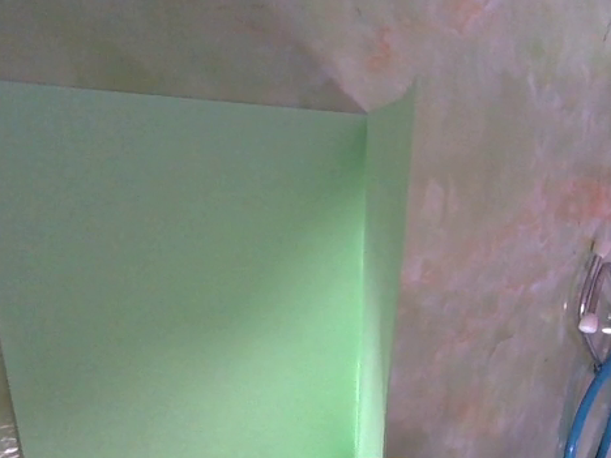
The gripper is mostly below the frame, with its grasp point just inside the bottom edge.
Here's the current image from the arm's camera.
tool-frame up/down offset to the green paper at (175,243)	28 mm up
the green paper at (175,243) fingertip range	62 mm
